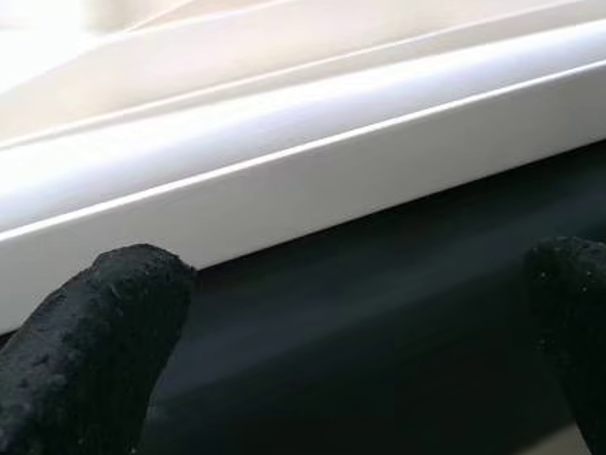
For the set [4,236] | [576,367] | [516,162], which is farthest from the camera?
[516,162]

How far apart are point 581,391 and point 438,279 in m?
0.093

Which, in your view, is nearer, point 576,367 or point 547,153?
point 576,367

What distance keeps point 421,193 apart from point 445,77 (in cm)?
3.9

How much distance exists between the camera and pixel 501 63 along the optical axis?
185 millimetres

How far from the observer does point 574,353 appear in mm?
85

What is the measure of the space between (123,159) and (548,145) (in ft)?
0.474

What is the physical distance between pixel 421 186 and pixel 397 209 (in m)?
0.011

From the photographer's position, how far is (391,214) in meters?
0.196

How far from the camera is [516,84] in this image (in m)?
0.182

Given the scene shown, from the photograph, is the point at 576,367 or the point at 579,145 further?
the point at 579,145

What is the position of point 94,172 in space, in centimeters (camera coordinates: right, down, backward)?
(-5.8, -1.5, -15.9)

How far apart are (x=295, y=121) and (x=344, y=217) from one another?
38mm

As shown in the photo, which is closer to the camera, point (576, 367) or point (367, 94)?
point (576, 367)

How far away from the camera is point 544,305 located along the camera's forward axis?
0.312ft

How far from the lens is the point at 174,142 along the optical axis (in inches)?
6.51

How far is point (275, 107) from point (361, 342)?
0.244ft

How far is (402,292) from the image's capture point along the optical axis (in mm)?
175

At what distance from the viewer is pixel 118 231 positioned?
0.162 m

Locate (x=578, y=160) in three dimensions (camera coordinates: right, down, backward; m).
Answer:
(0.101, -0.024, -0.211)

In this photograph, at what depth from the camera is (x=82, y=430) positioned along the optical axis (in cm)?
6.5

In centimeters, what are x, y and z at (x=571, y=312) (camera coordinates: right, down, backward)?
(4.0, 1.3, -8.6)

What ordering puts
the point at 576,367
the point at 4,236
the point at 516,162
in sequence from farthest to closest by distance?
the point at 516,162, the point at 4,236, the point at 576,367
